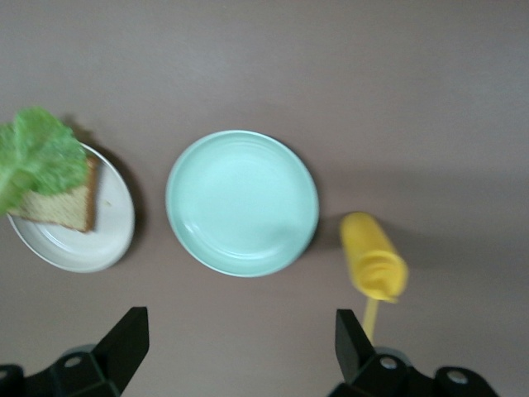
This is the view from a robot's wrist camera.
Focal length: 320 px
The yellow squeeze bottle's position minus the fingertip position, in camera axes x right, y down, z forward, units of cm: what is it?
(11.1, 0.2, 12.4)

